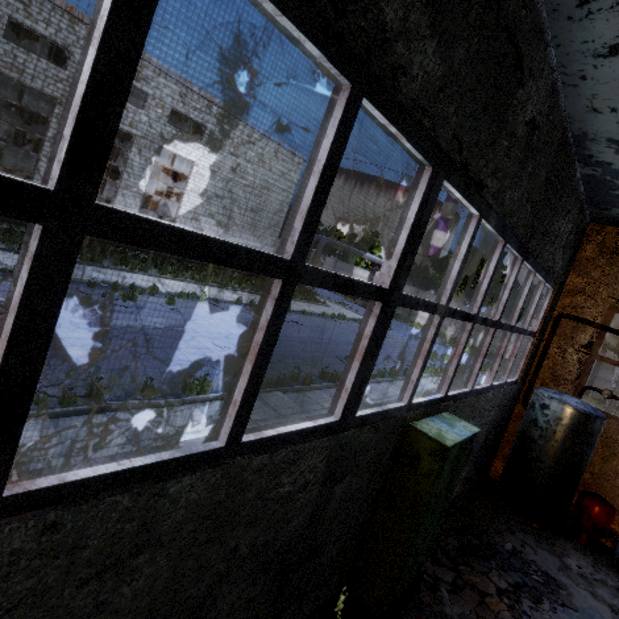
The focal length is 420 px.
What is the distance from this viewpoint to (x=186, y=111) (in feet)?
85.2

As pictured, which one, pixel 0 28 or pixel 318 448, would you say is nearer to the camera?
pixel 318 448

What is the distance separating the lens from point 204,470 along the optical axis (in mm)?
2491

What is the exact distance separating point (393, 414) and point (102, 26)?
4220mm

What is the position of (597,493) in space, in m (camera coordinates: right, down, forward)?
(6.51, 4.12, 10.17)

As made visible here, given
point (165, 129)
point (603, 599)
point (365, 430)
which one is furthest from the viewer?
point (165, 129)

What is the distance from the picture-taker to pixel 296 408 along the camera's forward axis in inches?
443

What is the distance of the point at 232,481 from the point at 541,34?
16.0 ft

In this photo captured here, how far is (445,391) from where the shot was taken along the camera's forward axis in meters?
5.91

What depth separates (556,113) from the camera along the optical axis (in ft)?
17.4

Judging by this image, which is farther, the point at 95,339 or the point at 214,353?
the point at 214,353

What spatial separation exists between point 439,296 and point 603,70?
306 centimetres

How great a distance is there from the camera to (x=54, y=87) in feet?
66.4

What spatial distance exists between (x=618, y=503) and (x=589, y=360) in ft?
10.2

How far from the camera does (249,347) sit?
2560 millimetres

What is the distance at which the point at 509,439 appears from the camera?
11265 millimetres

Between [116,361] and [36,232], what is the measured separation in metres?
9.51

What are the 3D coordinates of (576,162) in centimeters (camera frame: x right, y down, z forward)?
(452, -251, 710)

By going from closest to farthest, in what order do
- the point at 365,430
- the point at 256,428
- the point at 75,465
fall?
the point at 75,465, the point at 256,428, the point at 365,430

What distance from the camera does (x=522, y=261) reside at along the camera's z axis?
22.0 feet

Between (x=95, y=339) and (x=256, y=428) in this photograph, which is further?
(x=95, y=339)

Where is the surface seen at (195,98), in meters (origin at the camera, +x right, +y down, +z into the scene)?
(-7.43, -13.78, 26.09)

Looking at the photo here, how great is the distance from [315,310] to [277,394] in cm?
1876
